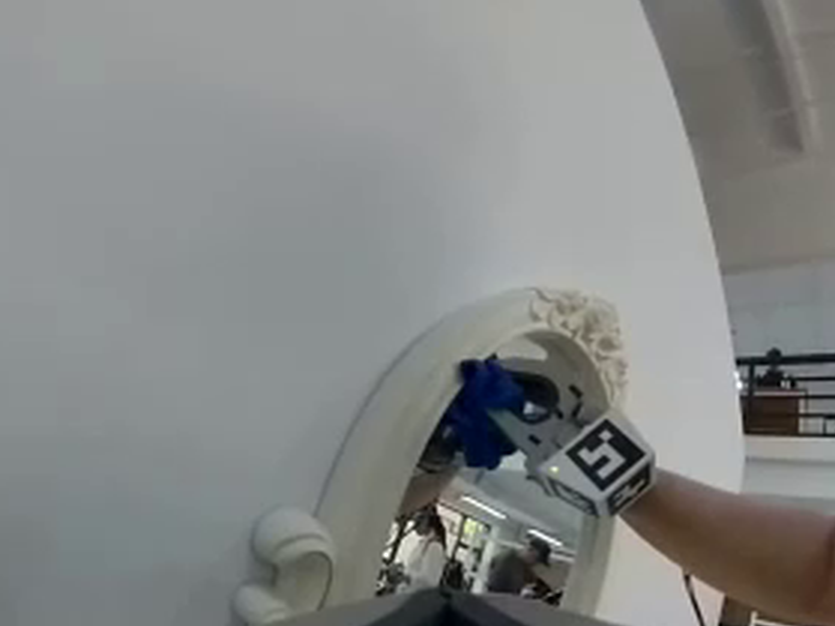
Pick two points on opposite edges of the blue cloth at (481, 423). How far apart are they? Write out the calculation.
Physical size ≈ 11.9 cm
Opposite edges: (473, 464), (496, 356)
Apparent size = √((496 − 473)² + (464 − 356)²) = 110 px
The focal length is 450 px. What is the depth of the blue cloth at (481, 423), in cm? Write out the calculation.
Depth = focal length × physical size / apparent size = 450 × 11.9 / 110 = 48.7 cm
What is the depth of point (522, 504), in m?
0.58
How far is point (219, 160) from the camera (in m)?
0.31
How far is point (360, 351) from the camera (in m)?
0.39
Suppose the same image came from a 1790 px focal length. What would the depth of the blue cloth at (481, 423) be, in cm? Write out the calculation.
Depth = focal length × physical size / apparent size = 1790 × 11.9 / 110 = 193.6 cm
